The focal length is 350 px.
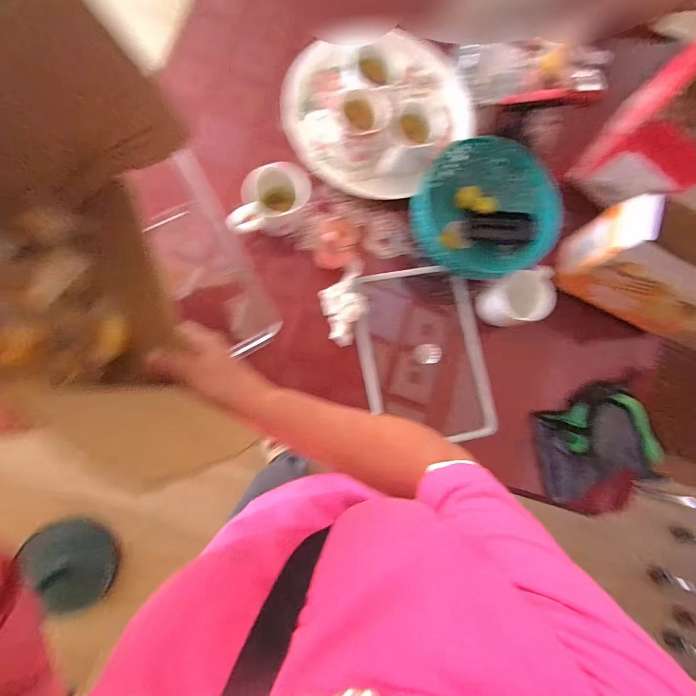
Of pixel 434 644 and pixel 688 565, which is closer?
pixel 434 644

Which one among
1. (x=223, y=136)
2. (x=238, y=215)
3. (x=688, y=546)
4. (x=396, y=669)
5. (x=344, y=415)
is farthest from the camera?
(x=223, y=136)

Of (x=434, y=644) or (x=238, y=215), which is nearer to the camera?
(x=434, y=644)

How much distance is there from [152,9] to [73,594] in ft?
7.586

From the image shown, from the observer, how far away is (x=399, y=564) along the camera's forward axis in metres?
0.227

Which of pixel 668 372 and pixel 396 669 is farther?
pixel 668 372

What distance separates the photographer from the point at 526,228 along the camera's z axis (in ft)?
1.860

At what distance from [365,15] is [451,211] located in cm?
217.7

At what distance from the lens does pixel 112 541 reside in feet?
3.793

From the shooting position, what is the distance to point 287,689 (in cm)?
17.1

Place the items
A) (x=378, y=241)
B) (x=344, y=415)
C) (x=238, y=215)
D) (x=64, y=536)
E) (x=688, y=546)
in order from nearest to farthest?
(x=344, y=415) < (x=238, y=215) < (x=378, y=241) < (x=64, y=536) < (x=688, y=546)

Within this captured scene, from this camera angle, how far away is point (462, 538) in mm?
245

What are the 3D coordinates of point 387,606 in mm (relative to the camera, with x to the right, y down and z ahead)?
(23, 150, 202)

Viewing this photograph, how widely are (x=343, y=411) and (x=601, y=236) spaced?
491 millimetres

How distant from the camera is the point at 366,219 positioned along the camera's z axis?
0.594 metres

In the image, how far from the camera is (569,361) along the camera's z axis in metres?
0.683

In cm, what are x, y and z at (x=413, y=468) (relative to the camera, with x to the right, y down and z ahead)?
(6.4, 11.8, 34.1)

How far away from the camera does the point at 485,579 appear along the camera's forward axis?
0.684 feet

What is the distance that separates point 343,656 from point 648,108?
3.133 feet

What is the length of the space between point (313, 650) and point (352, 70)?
2.318 ft

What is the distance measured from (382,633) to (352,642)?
0.017 m

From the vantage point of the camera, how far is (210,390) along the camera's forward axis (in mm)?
312

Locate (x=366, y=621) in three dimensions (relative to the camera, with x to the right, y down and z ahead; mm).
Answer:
(11, 154, 197)
